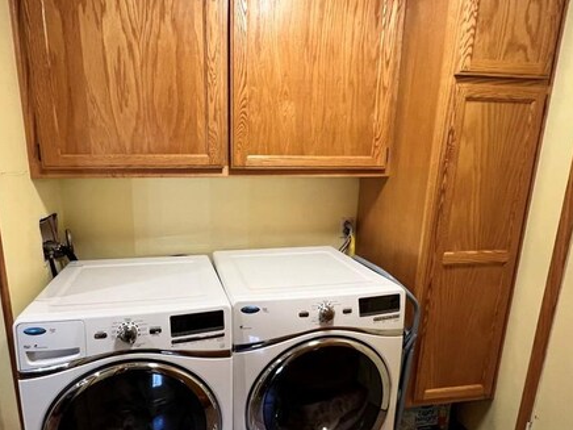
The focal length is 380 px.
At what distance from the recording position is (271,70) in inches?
57.4

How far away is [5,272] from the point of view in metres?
1.06

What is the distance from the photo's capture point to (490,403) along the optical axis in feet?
5.80

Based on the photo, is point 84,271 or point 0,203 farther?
point 84,271

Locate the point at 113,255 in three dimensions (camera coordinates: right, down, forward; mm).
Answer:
(-813, 192, 1693)

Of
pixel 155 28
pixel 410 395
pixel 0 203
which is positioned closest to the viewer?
pixel 0 203

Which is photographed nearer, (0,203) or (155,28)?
(0,203)

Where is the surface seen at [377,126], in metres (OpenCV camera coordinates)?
(0.36, -0.35, 1.62)

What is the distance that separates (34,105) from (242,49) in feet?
2.48

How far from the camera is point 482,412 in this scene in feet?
5.97

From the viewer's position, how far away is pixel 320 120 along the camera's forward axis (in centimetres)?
155

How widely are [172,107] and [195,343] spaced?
2.78 ft

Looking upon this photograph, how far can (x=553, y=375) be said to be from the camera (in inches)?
57.9

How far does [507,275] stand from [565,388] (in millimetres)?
435

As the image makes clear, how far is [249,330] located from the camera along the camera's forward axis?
1.19 m

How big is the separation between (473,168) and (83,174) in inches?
56.3

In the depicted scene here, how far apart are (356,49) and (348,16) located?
117mm

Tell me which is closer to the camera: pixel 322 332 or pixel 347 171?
pixel 322 332

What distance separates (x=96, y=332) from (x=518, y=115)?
1.60m

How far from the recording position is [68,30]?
1.25m

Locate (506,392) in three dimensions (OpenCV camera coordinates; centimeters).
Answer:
(93, 77, 168)

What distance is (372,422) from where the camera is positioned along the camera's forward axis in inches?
55.8

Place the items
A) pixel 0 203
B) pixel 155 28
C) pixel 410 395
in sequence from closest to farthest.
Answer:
pixel 0 203 → pixel 155 28 → pixel 410 395
